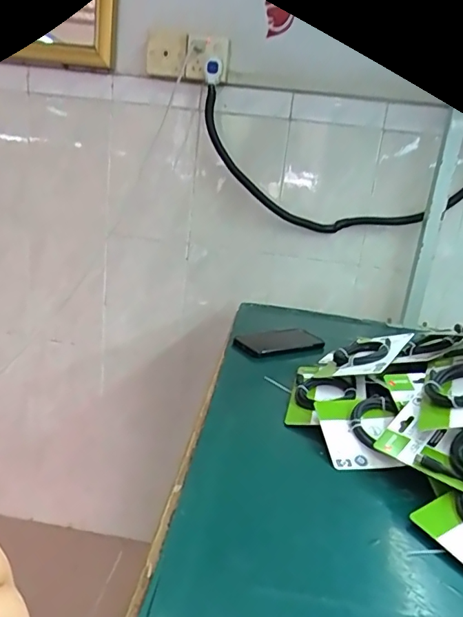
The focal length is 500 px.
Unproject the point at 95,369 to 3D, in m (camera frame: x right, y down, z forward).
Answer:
(-0.351, 0.157, 1.282)

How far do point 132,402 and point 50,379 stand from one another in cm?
22.8

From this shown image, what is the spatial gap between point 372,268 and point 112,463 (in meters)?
0.836

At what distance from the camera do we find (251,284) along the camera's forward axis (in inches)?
44.06

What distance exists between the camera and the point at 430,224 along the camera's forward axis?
3.593 ft

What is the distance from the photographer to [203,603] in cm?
36.2

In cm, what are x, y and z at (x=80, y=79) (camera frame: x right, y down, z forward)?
(-34.5, -52.5, 113.9)

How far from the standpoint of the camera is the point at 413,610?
373 millimetres

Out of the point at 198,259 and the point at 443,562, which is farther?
the point at 198,259

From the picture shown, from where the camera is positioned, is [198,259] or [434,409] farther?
[198,259]

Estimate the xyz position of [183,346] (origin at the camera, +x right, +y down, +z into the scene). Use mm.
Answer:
(-118, 92, 1222)

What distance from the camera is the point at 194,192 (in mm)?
1142

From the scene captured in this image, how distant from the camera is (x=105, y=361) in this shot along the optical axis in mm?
1272

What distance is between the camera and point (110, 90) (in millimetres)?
1127

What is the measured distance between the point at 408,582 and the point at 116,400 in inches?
38.98

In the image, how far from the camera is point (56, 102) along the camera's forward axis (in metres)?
1.163

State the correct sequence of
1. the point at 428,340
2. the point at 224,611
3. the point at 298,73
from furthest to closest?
the point at 298,73 > the point at 428,340 > the point at 224,611

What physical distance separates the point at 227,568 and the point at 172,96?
93.3 centimetres

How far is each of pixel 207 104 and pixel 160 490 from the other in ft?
3.121

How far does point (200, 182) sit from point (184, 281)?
0.784 feet

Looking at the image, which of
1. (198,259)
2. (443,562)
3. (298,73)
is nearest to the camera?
(443,562)

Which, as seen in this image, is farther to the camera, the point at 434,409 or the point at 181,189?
the point at 181,189

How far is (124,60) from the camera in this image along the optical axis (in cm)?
110.5
